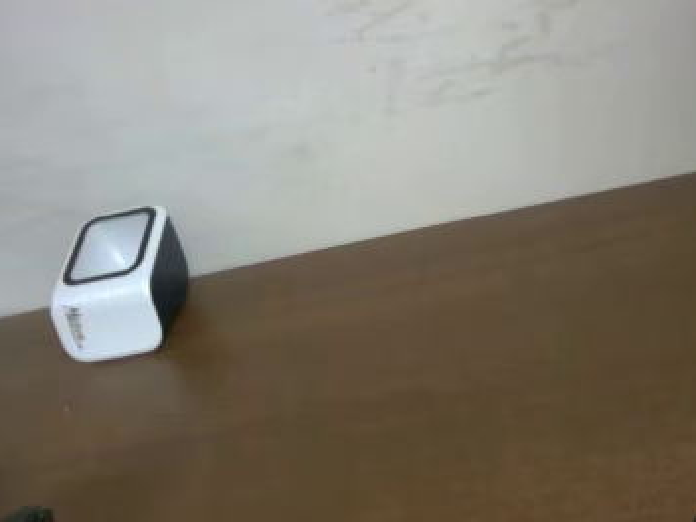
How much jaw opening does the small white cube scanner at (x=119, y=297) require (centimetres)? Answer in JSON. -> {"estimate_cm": 11.5}
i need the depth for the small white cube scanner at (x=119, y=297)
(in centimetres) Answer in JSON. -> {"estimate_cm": 51.1}
